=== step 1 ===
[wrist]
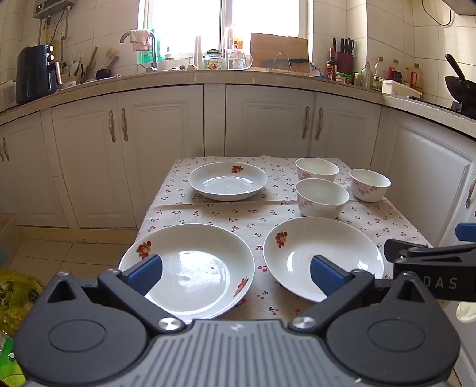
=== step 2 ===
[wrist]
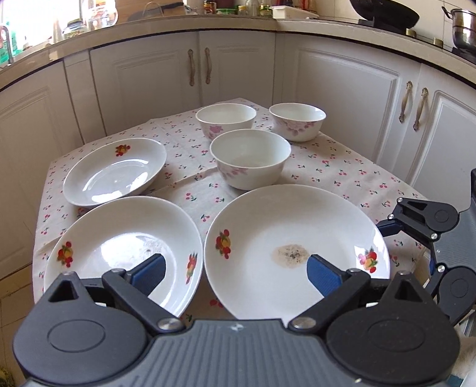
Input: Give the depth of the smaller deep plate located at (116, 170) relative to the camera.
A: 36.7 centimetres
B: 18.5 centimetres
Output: A: 36.7 centimetres
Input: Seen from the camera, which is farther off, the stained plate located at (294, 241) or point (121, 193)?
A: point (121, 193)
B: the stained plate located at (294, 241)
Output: A: point (121, 193)
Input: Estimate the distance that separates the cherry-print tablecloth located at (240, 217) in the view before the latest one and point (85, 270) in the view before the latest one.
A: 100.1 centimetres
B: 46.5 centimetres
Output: A: 100.1 centimetres
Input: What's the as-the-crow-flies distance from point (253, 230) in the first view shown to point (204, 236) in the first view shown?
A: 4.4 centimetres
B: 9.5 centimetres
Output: B: 9.5 centimetres
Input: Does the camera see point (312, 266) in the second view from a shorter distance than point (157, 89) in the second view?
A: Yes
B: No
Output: A: Yes
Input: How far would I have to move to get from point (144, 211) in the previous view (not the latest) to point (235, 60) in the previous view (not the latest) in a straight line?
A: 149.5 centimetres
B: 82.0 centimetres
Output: B: 82.0 centimetres
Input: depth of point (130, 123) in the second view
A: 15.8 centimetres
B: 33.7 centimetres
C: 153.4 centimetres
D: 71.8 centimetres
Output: D: 71.8 centimetres
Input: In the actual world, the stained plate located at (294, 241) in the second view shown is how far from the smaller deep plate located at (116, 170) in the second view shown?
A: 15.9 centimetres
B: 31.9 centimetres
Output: B: 31.9 centimetres
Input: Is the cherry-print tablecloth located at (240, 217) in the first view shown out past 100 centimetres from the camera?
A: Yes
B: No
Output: B: No
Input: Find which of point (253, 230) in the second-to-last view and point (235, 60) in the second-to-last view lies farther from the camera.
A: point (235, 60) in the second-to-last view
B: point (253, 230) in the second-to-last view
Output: A: point (235, 60) in the second-to-last view
